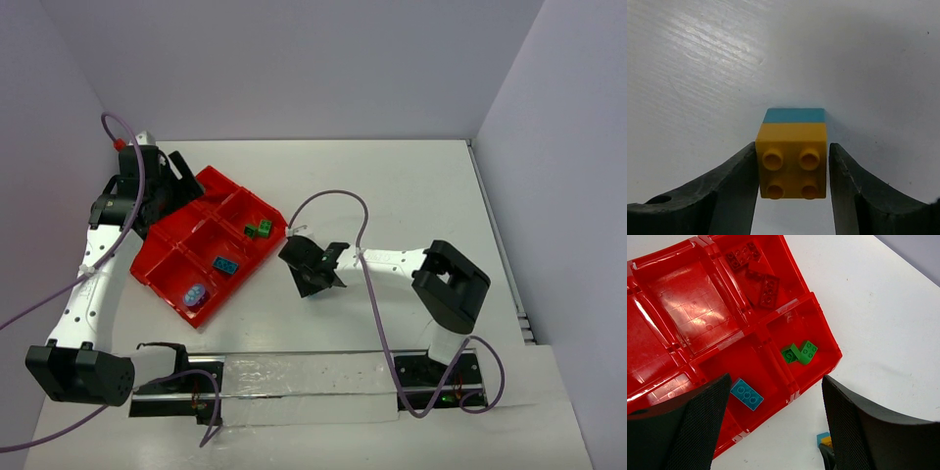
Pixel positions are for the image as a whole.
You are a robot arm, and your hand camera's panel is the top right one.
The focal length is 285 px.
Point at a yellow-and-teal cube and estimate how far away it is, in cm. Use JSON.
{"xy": [791, 159], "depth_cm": 13.1}
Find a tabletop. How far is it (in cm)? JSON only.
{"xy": [893, 29], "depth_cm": 14.1}
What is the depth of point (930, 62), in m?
0.147
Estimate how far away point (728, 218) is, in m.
0.096
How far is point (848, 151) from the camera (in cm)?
16.8
